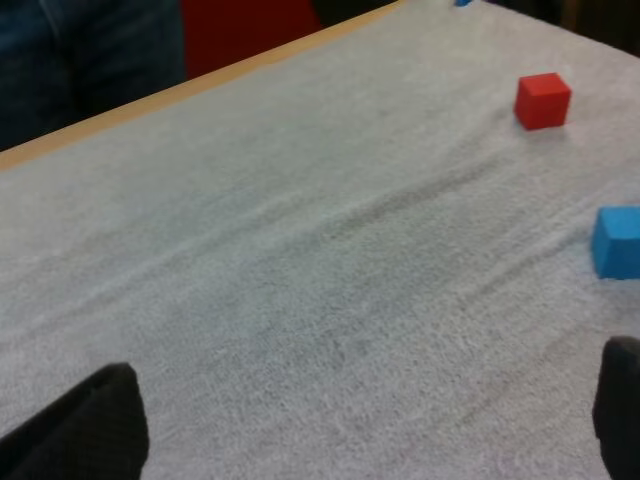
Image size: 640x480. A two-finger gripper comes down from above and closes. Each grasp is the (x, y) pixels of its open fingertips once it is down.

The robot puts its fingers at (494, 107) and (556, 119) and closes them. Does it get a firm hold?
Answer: No

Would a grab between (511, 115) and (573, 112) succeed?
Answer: Yes

